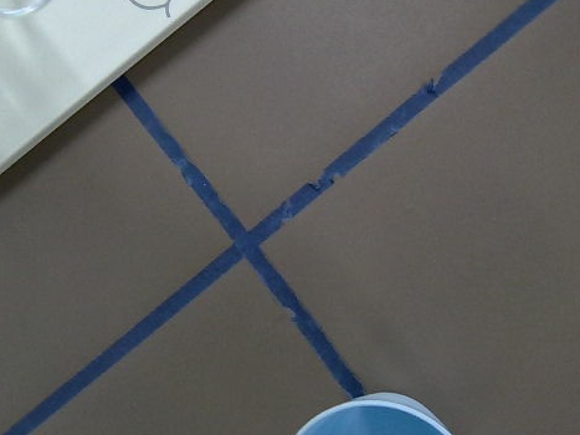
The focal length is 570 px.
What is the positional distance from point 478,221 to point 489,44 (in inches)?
3.65

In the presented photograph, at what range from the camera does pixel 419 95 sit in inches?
11.95

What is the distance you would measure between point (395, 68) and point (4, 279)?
0.258 metres

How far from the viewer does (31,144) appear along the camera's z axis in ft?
1.144

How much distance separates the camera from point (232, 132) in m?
0.324

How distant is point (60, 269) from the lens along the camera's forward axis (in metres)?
0.337

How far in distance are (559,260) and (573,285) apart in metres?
0.013

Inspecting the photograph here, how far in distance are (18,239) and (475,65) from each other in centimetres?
27.9

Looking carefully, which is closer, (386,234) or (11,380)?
(386,234)

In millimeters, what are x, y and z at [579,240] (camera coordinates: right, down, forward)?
(139, 11, 277)

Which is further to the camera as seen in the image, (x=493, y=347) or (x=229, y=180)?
(x=229, y=180)

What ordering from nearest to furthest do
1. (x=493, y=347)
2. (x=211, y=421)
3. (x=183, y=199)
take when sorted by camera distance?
(x=493, y=347) < (x=211, y=421) < (x=183, y=199)

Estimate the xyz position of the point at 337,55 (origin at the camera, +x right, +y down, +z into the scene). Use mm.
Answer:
(26, -89, 317)

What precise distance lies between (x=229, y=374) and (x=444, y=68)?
7.77 inches

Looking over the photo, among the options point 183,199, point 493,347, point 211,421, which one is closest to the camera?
point 493,347

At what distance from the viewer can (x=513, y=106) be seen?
29.2cm

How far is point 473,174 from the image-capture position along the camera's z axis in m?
0.292

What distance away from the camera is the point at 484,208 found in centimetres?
28.8

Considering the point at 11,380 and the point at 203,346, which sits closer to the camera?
the point at 203,346

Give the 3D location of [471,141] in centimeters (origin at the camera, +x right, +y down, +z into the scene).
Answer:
(9.2, -3.9, 29.4)

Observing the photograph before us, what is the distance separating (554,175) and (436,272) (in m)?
0.074

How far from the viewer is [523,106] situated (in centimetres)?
29.1

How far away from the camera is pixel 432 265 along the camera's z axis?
290 millimetres
